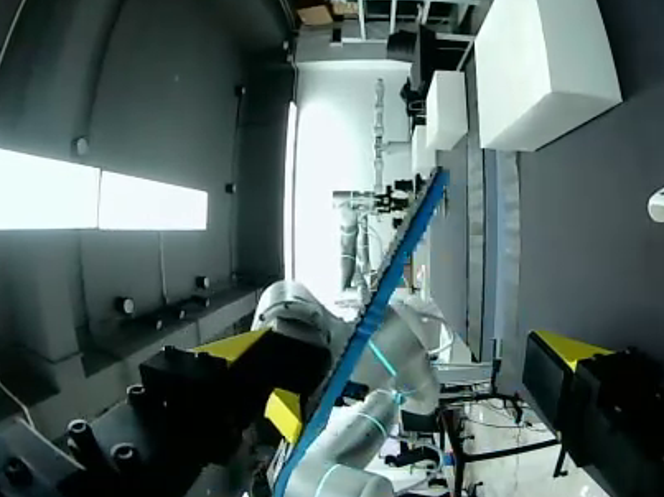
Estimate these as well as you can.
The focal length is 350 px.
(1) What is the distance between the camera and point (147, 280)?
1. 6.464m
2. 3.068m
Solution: 2
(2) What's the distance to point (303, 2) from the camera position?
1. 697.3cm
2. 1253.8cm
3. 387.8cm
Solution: 3
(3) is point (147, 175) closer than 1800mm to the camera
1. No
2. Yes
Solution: 1
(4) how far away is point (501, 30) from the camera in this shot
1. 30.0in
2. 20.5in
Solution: 2
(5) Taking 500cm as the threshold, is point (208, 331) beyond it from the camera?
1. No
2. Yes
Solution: 1
